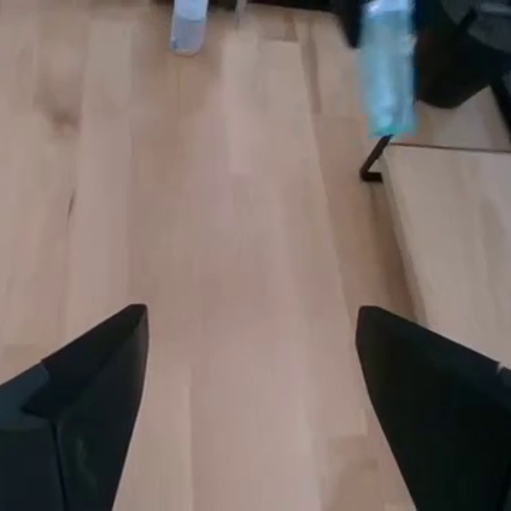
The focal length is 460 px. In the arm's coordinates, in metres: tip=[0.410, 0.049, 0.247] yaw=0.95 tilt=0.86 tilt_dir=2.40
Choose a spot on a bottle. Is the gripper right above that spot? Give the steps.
Bottle: at (386, 40)
Where the gripper would land: (170, 443)
Error right in the picture ~ 0.078 m
Error up in the picture ~ 0.155 m
Picture right, in the arm's axes = (cos(yaw), sin(yaw)) = (cos(0.95), sin(0.95)) = (0.582, 0.813)
Picture up, in the arm's axes = (-sin(yaw), cos(yaw)) = (-0.813, 0.582)
Move = error right * picture right + error up * picture up = 0.078 * (0.582, 0.813) + 0.155 * (-0.813, 0.582) = (-0.081, 0.154) m
Goal = tip + move = (0.410, 0.049) + (-0.081, 0.154) = (0.329, 0.203) m
Length of the move = sqrt((-0.081)**2 + 0.154**2) = 0.174 m
Lined up (within 0.02 m)? 0.174 >= 0.02, so no
